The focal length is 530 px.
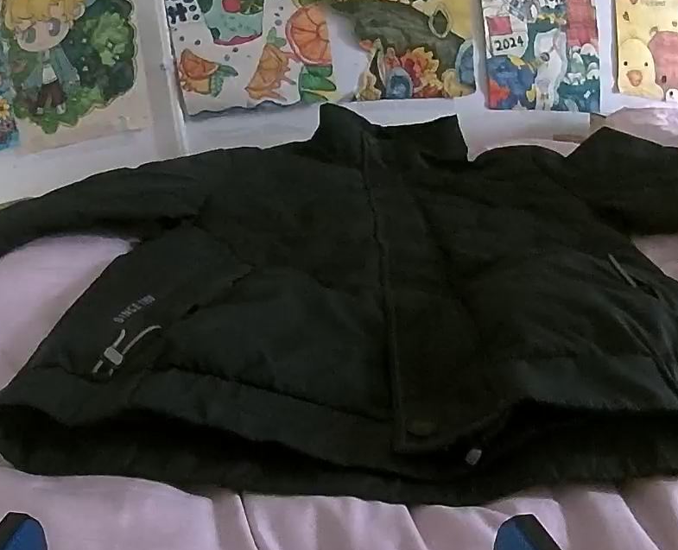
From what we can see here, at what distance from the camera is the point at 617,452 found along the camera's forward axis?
217 mm

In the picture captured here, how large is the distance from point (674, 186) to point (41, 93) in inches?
37.58

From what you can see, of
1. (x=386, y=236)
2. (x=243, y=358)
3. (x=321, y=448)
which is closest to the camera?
(x=321, y=448)

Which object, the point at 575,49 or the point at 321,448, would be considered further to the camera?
the point at 575,49

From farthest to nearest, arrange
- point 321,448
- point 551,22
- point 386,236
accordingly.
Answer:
point 551,22, point 386,236, point 321,448

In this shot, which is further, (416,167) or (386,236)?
(416,167)

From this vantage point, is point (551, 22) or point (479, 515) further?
point (551, 22)

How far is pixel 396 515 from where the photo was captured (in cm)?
19.6

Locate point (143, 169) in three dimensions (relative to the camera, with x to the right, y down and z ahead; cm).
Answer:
(-23.3, -13.5, 61.5)

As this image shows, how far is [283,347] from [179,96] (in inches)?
27.83

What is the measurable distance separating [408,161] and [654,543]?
63.4cm

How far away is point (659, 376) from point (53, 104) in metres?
0.93

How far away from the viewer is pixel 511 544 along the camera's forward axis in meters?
0.10

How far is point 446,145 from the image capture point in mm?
766

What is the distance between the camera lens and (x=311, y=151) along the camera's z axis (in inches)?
30.06

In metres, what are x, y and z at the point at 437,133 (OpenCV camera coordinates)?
(0.151, -0.215, 0.777)

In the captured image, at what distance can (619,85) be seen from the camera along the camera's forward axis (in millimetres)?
950

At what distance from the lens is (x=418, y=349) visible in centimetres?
28.7

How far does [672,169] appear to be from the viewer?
564 millimetres

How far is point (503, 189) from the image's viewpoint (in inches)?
25.43

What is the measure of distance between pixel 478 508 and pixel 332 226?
0.39m

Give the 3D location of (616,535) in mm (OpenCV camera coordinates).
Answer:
(123, 103, 186)

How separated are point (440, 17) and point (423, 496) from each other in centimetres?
86.5
